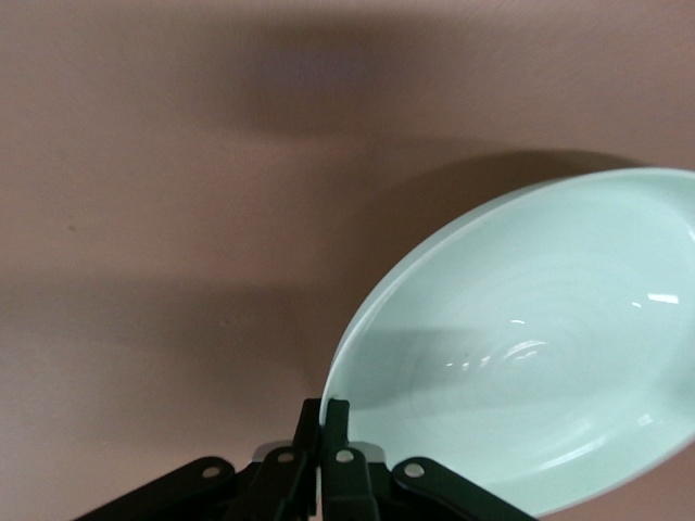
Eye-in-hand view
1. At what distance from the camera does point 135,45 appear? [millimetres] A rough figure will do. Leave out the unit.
138
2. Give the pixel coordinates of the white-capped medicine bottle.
not visible
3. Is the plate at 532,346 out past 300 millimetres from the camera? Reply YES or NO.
NO
